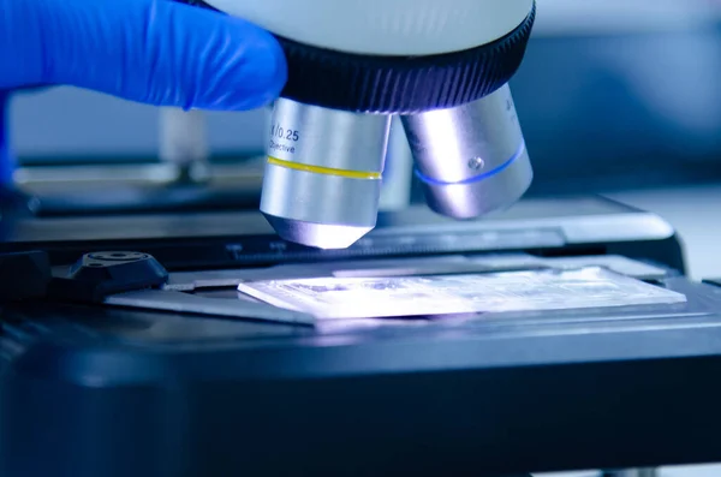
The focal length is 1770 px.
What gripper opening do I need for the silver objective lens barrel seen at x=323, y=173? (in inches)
Just about 0.9in.
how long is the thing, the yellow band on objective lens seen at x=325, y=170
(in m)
I make the yellow band on objective lens seen at x=325, y=170 about 0.023m.
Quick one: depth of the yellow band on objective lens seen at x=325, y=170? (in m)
The depth is 0.354m.
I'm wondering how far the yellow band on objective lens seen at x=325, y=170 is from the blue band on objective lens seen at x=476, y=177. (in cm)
Roughly 4.6cm in a straight line.
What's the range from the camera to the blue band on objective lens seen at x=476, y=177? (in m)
That's 0.386m.
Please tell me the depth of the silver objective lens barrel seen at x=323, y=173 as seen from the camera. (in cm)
35.4cm, roughly.
